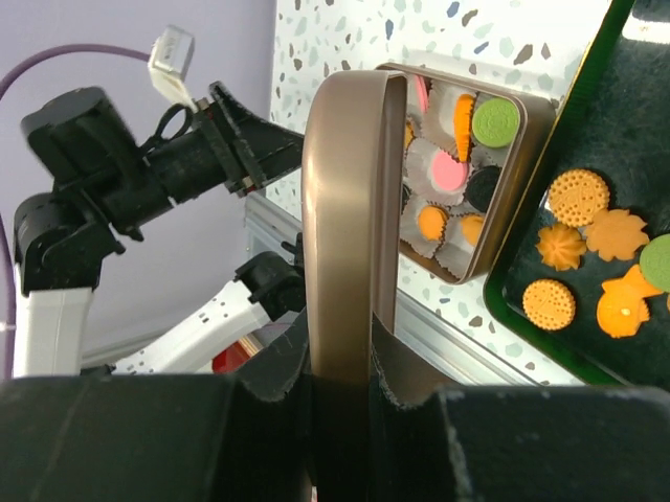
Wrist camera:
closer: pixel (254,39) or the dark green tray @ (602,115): dark green tray @ (602,115)
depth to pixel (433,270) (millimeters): 431
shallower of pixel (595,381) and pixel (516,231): pixel (595,381)
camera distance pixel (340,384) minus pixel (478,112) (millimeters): -292
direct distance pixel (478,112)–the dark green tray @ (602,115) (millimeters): 100
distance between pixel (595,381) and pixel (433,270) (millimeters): 360
